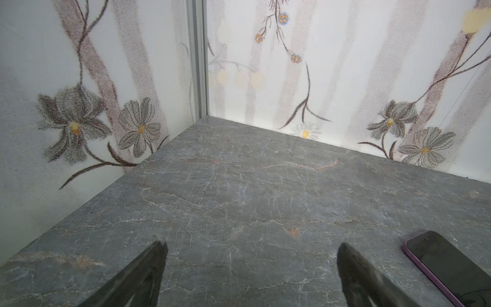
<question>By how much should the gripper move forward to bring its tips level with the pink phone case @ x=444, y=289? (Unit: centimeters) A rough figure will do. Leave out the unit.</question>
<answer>4</answer>
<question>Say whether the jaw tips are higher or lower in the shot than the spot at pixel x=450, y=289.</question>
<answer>higher</answer>
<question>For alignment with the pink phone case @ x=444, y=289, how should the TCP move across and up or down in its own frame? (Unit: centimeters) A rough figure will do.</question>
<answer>right: 22, then down: 13</answer>
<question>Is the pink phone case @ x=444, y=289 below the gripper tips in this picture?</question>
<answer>yes</answer>
